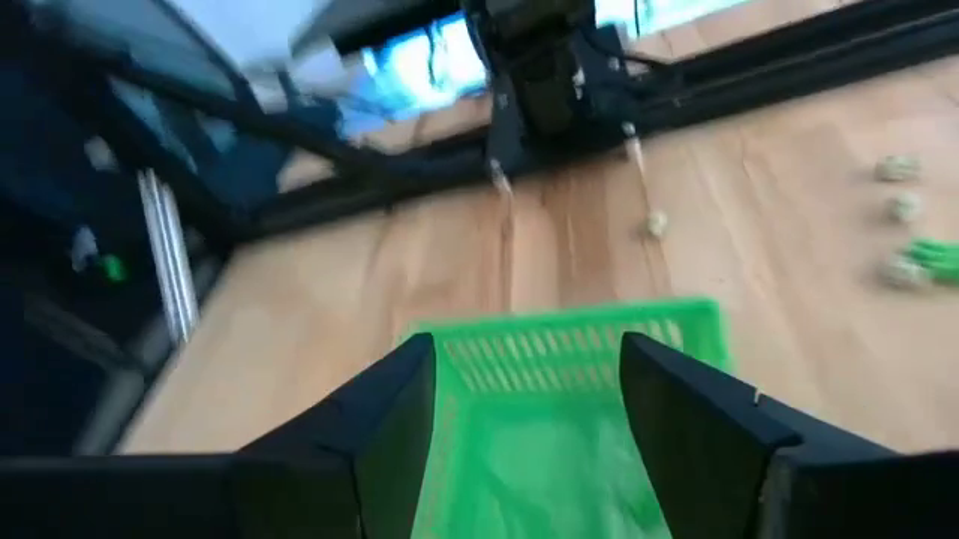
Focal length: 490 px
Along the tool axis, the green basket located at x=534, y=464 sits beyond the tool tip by 0.094 m.
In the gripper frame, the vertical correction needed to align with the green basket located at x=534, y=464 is 0.119 m down.
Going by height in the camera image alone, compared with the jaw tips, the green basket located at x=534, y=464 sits lower.
